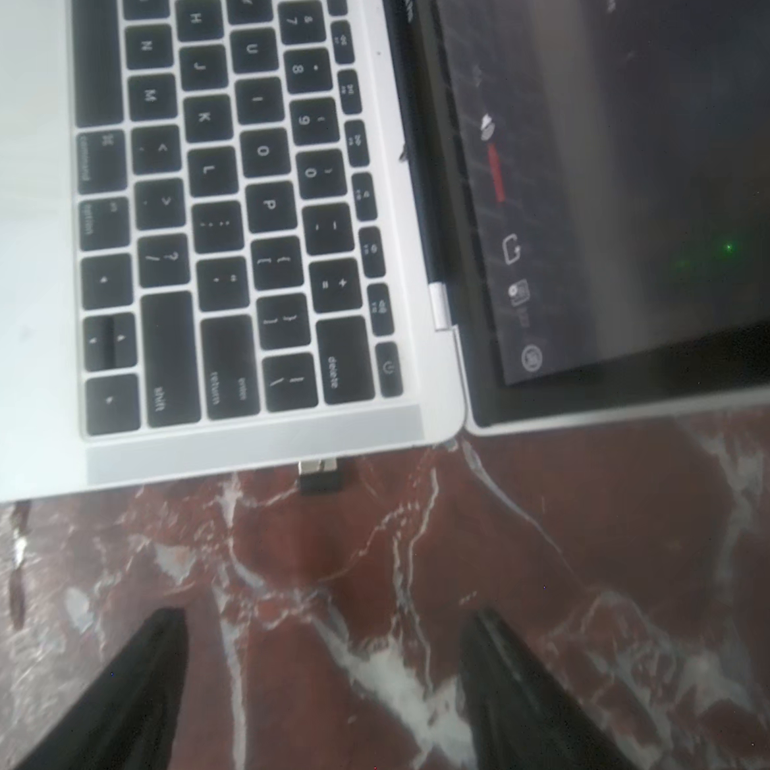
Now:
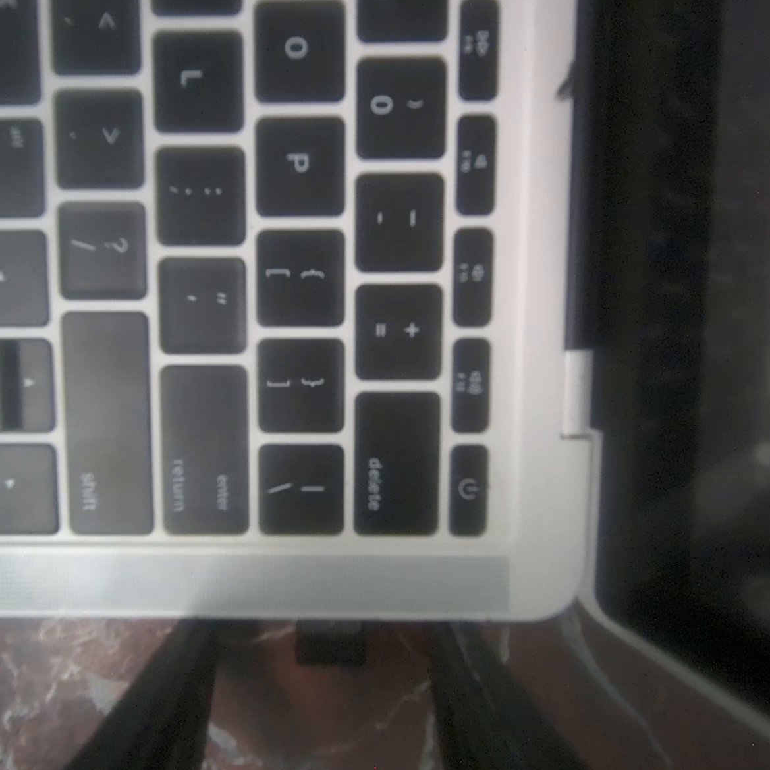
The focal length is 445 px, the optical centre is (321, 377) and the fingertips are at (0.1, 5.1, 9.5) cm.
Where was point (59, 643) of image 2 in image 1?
[135, 523]
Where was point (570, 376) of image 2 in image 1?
[434, 296]
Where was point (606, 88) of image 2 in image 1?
[425, 150]
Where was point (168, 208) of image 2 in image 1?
[200, 234]
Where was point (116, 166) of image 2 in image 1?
[170, 216]
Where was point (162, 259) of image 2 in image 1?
[198, 261]
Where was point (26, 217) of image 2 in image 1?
[119, 246]
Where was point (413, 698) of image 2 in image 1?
[381, 528]
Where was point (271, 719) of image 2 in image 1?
[286, 560]
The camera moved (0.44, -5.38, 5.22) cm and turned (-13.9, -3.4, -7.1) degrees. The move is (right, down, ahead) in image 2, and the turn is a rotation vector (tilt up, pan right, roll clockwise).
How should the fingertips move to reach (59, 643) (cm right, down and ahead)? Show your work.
In image 1: (135, 523)
Lens distortion: small
With the camera's turn undone = (135, 523) rotated by (13.9, 3.4, 7.1) degrees = (163, 388)
Parallax in y = 388 - 643 = -255 px
Pixels from centre = 388 - 377 = 11 px
Depth = (focal length * move down - pixels from centre * move ahead) / parallax = (445 * (-5.38) - 11 * 5.22) / (-255) = (-2394.1 - 57.42) / (-255) = -2451.52 / (-255) = 9.6 cm
Right of the camera ≈ -5.7 cm
Down from the camera ≈ 5.4 cm
From the fingertips = (right, down, depth) - fingertips = (-5.7, 5.4, 9.6) - (0.1, 5.1, 9.5) = (-5.8, 0.3, 0.1) cm
Between the fingers? no
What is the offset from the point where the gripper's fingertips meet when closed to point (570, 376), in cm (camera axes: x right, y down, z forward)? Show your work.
In image 1: (434, 296)
Lens distortion: small
With the camera's turn undone = (434, 296) rotated by (13.9, 3.4, 7.1) degrees = (490, 193)
Parallax in y = 193 - 376 = -183 px
Pixels from centre = 193 - 377 = -184 px
Depth = (focal length * move down - pixels from centre * move ahead) / parallax = (445 * (-5.38) - (-184) * 5.22) / (-183) = (-2394.1 - (-960.48)) / (-183) = -1433.62 / (-183) = 7.8 cm
Right of the camera = (x - centre x) * depth / focal length = (570 - 321) * 7.8 / 445 = 4.4 cm
Down from the camera = (y - centre y) * depth / focal length = (376 - 377) * 7.8 / 445 = 0.0 cm
From the fingertips = (right, down, depth) - fingertips = (4.4, 0.0, 7.8) - (0.1, 5.1, 9.5) = (4.3, -5.1, -1.7) cm
Between the fingers? no
